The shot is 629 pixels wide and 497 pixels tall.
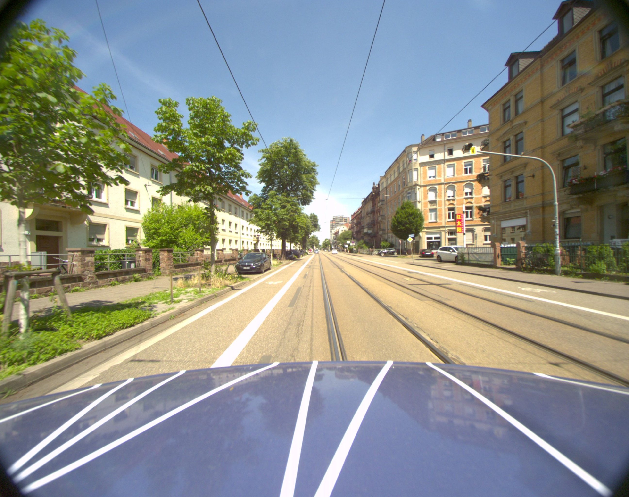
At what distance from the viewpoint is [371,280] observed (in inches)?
487

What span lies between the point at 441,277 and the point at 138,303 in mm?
14853

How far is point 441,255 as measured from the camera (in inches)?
837

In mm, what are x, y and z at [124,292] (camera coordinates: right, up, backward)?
(-7535, -1620, -8703)

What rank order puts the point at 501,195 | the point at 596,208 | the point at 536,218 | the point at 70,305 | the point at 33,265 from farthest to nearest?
the point at 501,195
the point at 536,218
the point at 596,208
the point at 33,265
the point at 70,305

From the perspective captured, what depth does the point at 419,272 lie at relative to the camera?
16.1m

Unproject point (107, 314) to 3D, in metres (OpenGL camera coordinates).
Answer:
(-5.48, -1.67, -5.81)

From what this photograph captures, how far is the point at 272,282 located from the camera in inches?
457

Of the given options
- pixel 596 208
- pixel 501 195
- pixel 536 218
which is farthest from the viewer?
pixel 501 195

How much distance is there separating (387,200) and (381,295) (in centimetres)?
5121

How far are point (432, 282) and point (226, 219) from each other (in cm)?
3215

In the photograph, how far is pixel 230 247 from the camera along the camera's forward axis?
37238 millimetres

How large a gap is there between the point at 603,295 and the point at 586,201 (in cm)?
977

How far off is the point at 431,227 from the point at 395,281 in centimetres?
3247

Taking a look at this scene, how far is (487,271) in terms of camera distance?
576 inches

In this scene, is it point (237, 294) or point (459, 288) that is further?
point (459, 288)

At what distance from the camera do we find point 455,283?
1103cm

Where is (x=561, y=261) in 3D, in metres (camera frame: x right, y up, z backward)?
(11.49, -0.51, -10.31)

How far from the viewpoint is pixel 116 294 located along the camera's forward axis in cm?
819

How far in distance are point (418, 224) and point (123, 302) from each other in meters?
35.5

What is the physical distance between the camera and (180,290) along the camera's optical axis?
900 cm

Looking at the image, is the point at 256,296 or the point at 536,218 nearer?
the point at 256,296

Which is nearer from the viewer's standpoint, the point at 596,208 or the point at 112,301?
the point at 112,301
